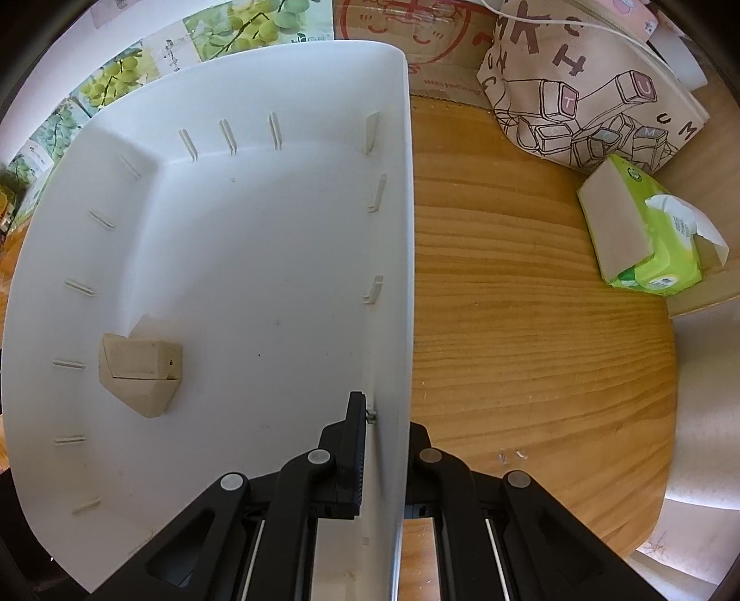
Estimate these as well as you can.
sensor-to-pixel (501, 413) distance: 14.8 cm
estimated depth of pixel (533, 406): 15.0 cm
pixel (161, 195) depth (from camera): 15.2 cm
less depth (pixel (459, 132) vs pixel (428, 271)): pixel (428, 271)
depth reading for pixel (176, 280): 14.0 cm
